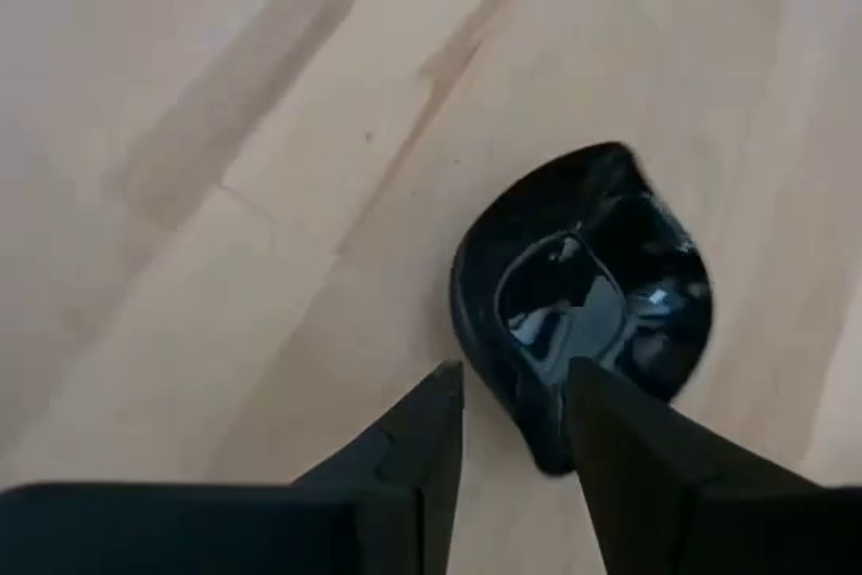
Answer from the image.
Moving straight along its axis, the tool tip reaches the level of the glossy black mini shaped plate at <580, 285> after 1.8 in.
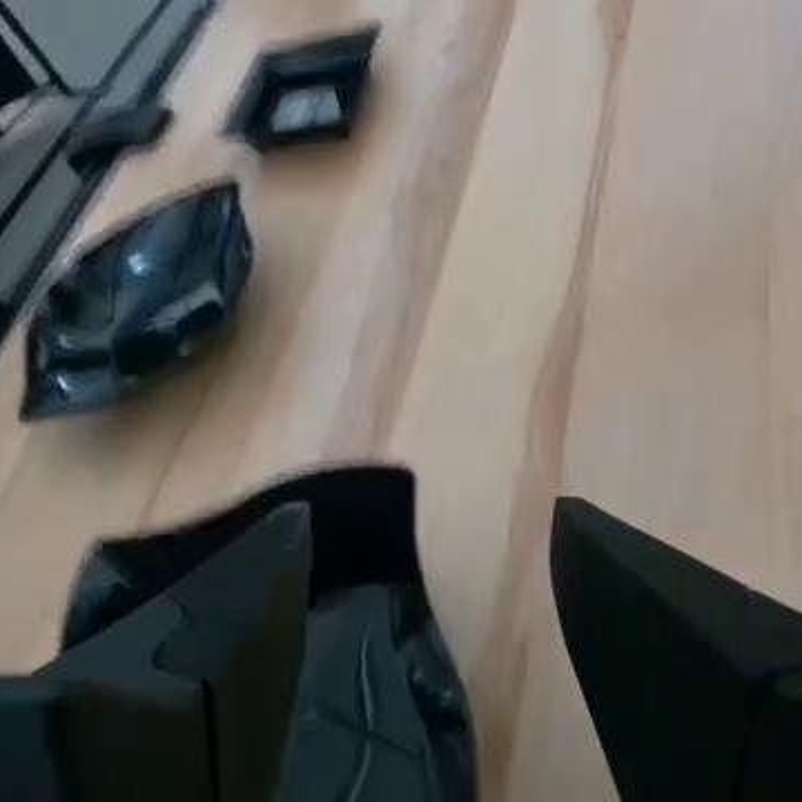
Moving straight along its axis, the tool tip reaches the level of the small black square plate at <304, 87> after 9.7 in.
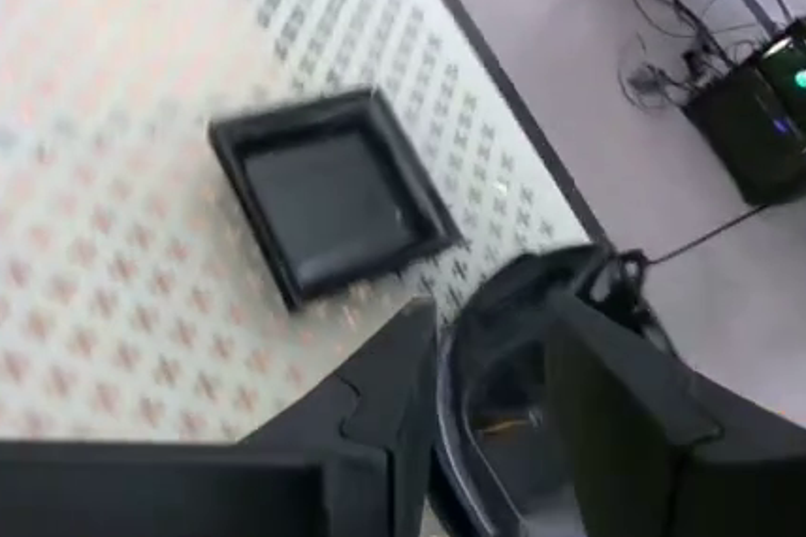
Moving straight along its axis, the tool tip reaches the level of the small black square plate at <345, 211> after 3.5 in.
